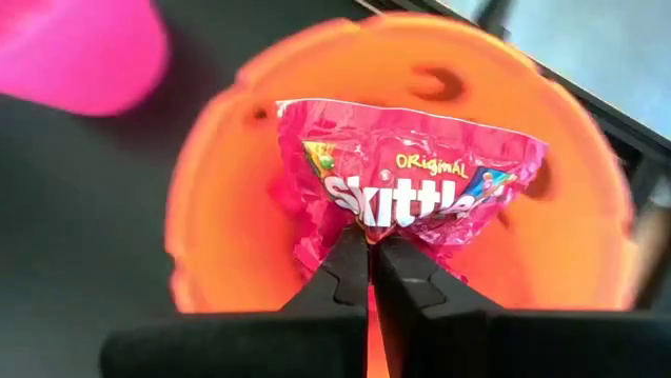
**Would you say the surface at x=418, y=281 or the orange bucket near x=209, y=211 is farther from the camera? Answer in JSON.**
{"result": "orange bucket near x=209, y=211"}

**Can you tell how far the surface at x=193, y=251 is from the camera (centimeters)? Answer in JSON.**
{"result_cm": 14.1}

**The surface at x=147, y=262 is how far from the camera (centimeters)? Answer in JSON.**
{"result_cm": 25.8}

